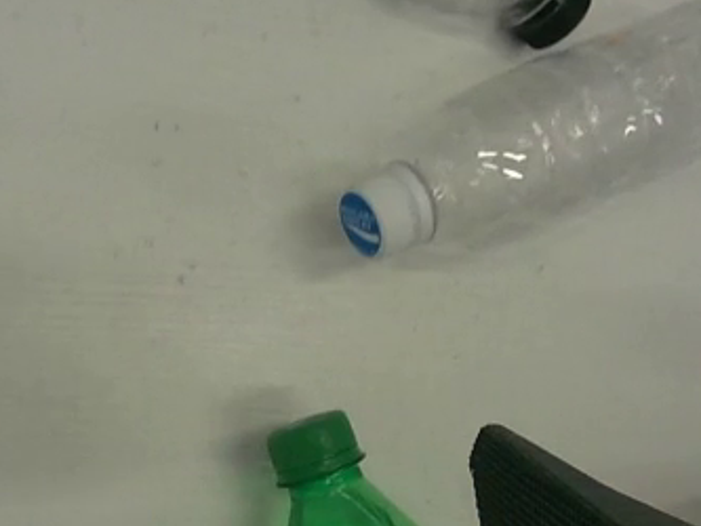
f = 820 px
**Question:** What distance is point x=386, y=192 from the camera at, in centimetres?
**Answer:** 29.6

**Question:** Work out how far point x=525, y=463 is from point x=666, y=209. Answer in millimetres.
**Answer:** 317

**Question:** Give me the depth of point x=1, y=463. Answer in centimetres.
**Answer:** 26.0

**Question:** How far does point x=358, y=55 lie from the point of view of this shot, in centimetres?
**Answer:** 35.2

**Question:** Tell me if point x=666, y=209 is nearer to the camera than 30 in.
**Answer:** Yep.

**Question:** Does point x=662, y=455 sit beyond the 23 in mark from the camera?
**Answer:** Nope.

